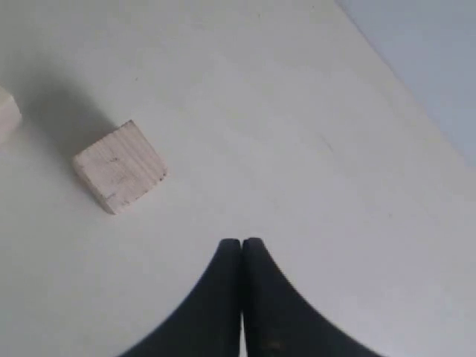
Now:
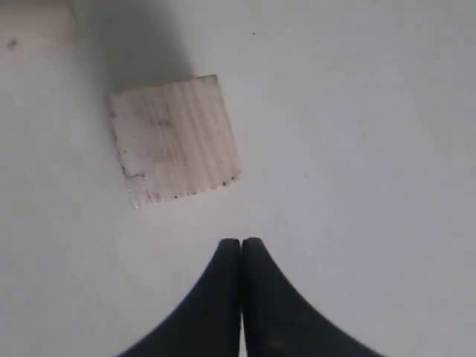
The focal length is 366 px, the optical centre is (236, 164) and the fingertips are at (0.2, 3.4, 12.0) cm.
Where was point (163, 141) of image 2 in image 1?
[117, 170]
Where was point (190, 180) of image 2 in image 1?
[141, 185]
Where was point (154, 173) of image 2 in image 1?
[120, 190]
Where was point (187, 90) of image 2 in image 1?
[118, 135]
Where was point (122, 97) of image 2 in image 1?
[82, 154]
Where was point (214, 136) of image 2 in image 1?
[144, 155]
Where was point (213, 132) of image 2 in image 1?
[142, 153]
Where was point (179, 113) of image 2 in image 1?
[119, 150]
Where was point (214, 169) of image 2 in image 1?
[152, 173]
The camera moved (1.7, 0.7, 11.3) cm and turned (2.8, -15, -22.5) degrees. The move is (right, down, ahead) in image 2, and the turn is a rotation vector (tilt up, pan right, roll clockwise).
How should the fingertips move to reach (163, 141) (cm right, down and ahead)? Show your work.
Match in image 1: (117, 170)
Lens distortion: small
Without the rotation = (117, 170) rotated by (-2.8, 15, 22.5) degrees = (217, 161)
Shift in x = 217 - 163 = 54 px
Pixels from centre = 217 - 236 = -19 px
Depth = (focal length × move right - pixels from centre × move ahead) / shift = (366 × 1.7 - (-19) × 11.3) / 54 = (622.2 - (-214.7)) / 54 = 836.9 / 54 = 15.5 cm
Right of the camera = (x - centre x) × depth / focal length = (163 - 236) × 15.5 / 366 = -3.1 cm
Down from the camera = (y - centre y) × depth / focal length = (141 - 164) × 15.5 / 366 = -1.0 cm
Offset = (right, down, depth) - fingertips = (-3.1, -1.0, 15.5) - (0.2, 3.4, 12.0) = (-3.3, -4.4, 3.5) cm
Between the fingers? no
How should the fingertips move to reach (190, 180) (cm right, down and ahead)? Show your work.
Match in image 1: (141, 185)
Lens distortion: small
Without the rotation = (141, 185) rotated by (-2.8, 15, 22.5) degrees = (232, 183)
Shift in x = 232 - 190 = 42 px
Pixels from centre = 232 - 236 = -4 px
Depth = (focal length × move right - pixels from centre × move ahead) / shift = (366 × 1.7 - (-4) × 11.3) / 42 = (622.2 - (-45.2)) / 42 = 667.4 / 42 = 15.9 cm
Right of the camera = (x - centre x) × depth / focal length = (190 - 236) × 15.9 / 366 = -2.0 cm
Down from the camera = (y - centre y) × depth / focal length = (180 - 164) × 15.9 / 366 = 0.7 cm
Offset = (right, down, depth) - fingertips = (-2.0, 0.7, 15.9) - (0.2, 3.4, 12.0) = (-2.2, -2.7, 3.9) cm
Between the fingers? no
